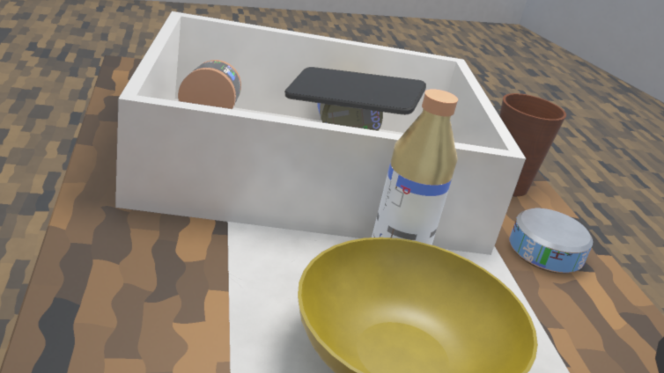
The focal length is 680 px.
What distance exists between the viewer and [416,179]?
61.2 centimetres

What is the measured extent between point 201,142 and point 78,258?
154 mm

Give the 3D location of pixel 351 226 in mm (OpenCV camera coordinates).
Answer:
(21, 42, 713)

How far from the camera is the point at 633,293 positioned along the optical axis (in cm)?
72.3

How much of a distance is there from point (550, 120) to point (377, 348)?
39.2cm

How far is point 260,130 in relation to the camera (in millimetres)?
654

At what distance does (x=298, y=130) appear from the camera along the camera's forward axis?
65.6 cm

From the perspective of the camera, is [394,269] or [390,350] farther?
[394,269]

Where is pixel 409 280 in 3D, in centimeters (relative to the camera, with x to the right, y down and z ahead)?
(7.2, 8.7, 63.0)

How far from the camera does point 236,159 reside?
2.195 feet

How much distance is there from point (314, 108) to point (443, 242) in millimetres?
318

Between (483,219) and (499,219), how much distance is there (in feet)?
0.056

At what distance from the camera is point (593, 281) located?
730 mm

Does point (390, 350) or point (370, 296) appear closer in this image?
point (390, 350)

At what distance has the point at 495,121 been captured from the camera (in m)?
0.755

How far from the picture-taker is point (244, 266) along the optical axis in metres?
0.644

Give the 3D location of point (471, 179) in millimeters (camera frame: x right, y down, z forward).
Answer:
(143, -7, 691)

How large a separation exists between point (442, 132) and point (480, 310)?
16.3 centimetres

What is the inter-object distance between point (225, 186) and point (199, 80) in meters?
0.115

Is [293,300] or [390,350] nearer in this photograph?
[390,350]

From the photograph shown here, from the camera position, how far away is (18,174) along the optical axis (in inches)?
81.66
